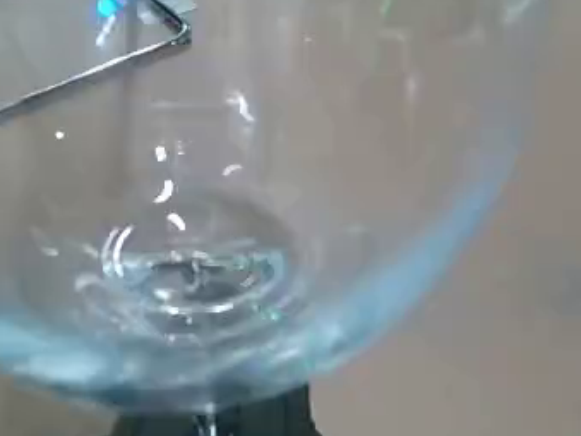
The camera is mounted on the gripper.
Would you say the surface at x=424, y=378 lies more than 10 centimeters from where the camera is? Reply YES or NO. YES.
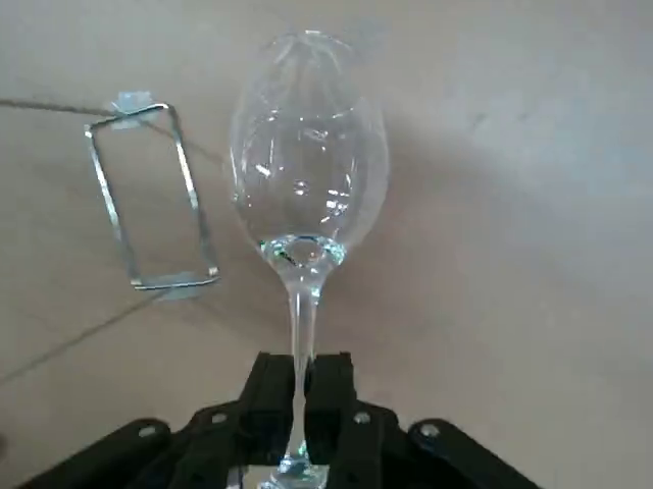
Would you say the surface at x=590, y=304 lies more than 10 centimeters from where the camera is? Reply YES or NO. YES.
